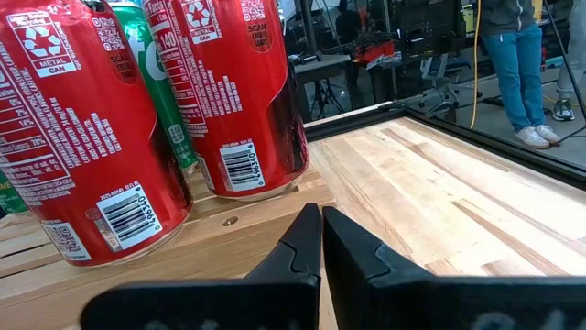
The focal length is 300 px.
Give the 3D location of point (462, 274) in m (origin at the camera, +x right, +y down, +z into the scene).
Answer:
(0.163, 0.109, 0.291)

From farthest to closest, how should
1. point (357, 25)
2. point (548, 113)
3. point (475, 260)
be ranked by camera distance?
point (357, 25) → point (548, 113) → point (475, 260)

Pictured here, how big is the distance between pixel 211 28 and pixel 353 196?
37.7 cm

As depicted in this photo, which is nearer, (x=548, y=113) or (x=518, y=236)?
(x=518, y=236)

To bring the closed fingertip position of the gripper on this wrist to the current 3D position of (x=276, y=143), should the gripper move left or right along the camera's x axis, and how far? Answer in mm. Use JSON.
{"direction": "left", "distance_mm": 22}

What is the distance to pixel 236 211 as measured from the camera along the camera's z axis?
161 millimetres

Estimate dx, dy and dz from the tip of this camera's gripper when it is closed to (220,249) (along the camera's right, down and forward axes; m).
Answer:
(-0.049, 0.023, 0.037)

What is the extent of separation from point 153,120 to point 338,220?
0.10 m

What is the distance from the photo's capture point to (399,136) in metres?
0.67

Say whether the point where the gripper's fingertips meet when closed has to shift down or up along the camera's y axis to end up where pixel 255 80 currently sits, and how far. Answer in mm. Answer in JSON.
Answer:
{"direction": "up", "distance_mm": 59}

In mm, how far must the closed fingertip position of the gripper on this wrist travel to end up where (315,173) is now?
72

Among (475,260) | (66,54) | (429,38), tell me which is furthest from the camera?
(429,38)

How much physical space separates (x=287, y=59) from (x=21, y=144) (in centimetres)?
12.5

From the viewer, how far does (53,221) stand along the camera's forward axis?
0.13 m

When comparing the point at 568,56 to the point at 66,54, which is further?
the point at 568,56

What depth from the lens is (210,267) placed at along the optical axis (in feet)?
0.49

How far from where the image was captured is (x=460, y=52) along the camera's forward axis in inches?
92.74

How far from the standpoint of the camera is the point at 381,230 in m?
0.38

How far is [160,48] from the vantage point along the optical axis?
14.6 cm

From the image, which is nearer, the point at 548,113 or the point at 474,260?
the point at 474,260

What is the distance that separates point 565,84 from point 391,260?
3.30 meters

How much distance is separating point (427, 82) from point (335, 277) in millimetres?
4099

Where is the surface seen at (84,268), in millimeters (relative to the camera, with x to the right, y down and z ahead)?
(-106, 51, 145)

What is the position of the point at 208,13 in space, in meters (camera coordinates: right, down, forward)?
(-0.041, -0.068, 0.133)

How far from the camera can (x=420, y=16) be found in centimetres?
214.6

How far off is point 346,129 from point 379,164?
0.788 feet

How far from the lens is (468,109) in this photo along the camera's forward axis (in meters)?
3.18
